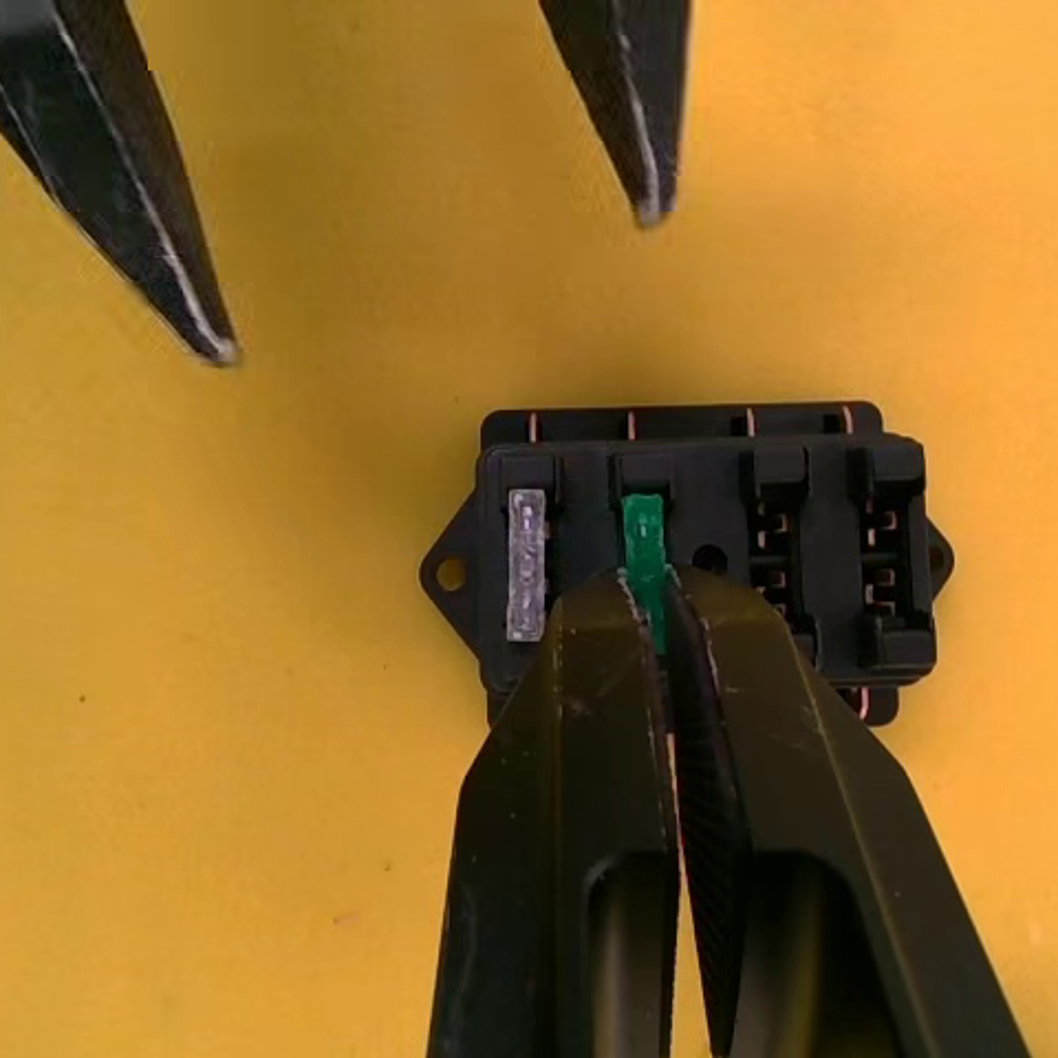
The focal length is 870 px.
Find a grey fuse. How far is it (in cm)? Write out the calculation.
Pixel: (527, 563)
Edge pixels: (525, 642), (528, 490)
Size in pixels = sqrt((528 - 525)**2 + (642 - 490)**2) = 152 px
Real size ~ 2.0 cm
Distance = focal length * real size / size in pixels = 870 * 2.0 / 152 = 11.4 cm
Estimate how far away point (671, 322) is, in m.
0.145
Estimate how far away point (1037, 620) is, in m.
0.140
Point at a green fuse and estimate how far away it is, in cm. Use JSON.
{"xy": [638, 536], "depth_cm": 10.7}
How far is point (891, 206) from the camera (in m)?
0.147
